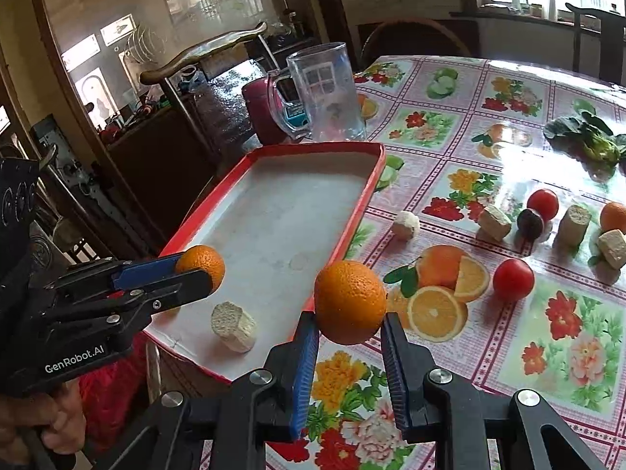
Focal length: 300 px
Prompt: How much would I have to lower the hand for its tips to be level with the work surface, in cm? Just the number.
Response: 8.4

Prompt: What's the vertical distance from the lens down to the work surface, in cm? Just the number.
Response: 20.1

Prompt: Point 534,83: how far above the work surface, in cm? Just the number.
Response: 4.6

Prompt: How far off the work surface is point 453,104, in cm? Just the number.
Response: 1.6

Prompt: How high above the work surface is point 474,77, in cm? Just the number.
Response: 4.4

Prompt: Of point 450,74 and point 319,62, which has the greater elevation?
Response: point 319,62

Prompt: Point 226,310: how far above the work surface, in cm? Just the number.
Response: 2.9

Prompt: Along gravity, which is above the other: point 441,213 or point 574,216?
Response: point 574,216

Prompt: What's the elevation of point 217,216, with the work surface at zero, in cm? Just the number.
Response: 0.0

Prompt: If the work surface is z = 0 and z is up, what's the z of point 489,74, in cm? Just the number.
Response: 4.9

